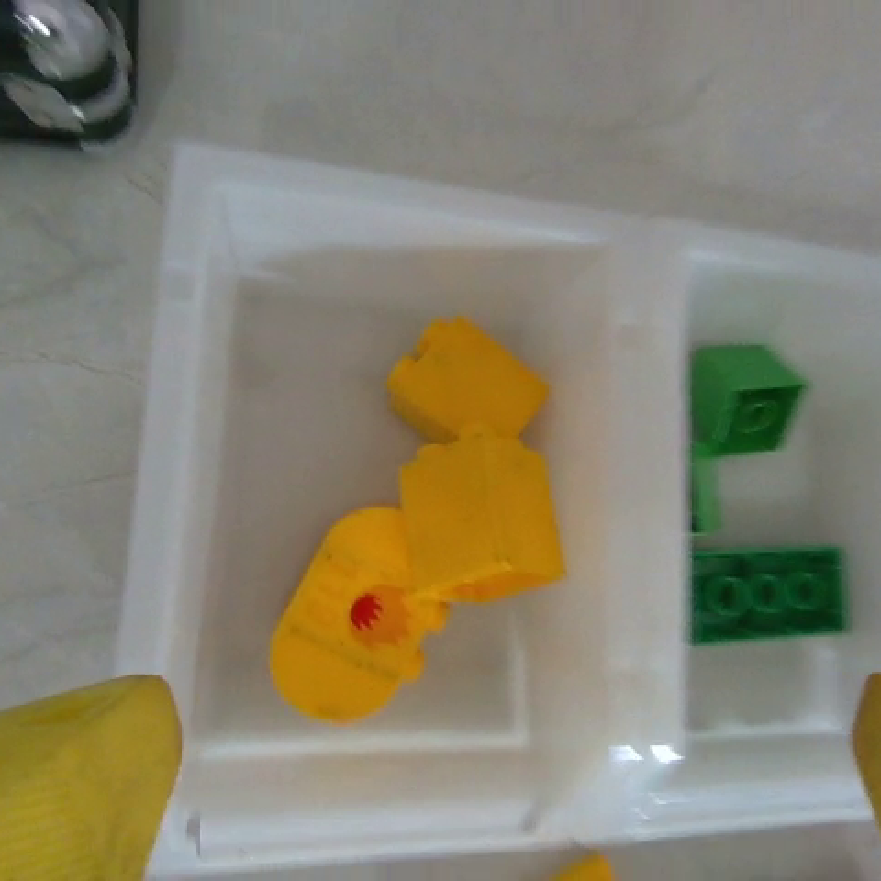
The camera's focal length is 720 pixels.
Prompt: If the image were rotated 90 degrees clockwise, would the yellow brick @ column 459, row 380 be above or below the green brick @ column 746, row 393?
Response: above

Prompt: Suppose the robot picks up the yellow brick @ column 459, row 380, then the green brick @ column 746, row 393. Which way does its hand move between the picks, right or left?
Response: right

